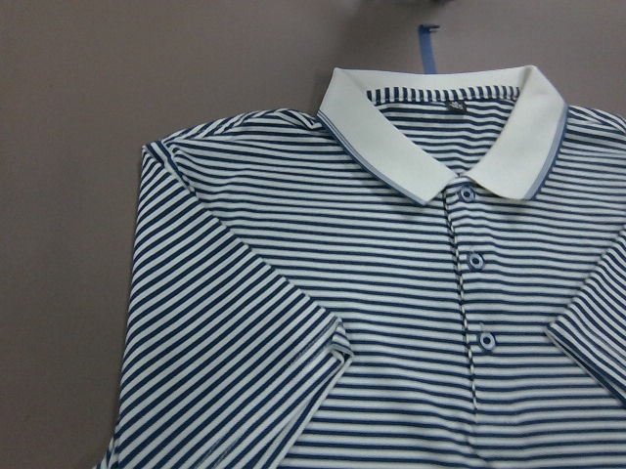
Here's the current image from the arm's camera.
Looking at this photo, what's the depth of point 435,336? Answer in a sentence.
The estimated depth of point 435,336 from the camera is 11 in.
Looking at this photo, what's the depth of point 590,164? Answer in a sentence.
The estimated depth of point 590,164 from the camera is 13 in.
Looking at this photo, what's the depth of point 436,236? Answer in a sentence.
The estimated depth of point 436,236 from the camera is 12 in.
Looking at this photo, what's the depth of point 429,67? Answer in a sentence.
The estimated depth of point 429,67 from the camera is 14 in.
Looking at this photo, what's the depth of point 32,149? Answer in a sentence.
The estimated depth of point 32,149 from the camera is 12 in.
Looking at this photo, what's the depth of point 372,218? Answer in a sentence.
The estimated depth of point 372,218 from the camera is 12 in.
